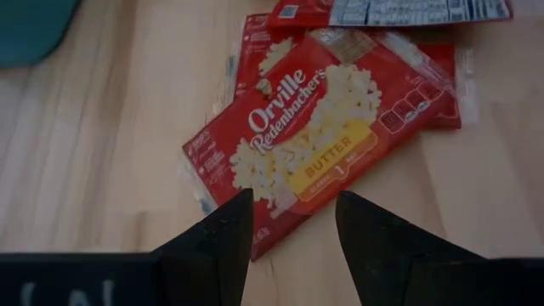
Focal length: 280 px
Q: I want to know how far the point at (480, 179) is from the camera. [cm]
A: It's about 16.4 centimetres away.
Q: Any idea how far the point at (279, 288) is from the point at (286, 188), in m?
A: I get 0.063 metres.
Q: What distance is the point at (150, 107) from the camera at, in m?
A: 0.252 metres from the camera.
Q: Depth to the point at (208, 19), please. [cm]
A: It's about 27.3 centimetres away.
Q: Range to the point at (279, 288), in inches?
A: Close to 6.8 inches.
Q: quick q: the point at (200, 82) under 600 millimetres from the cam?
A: Yep
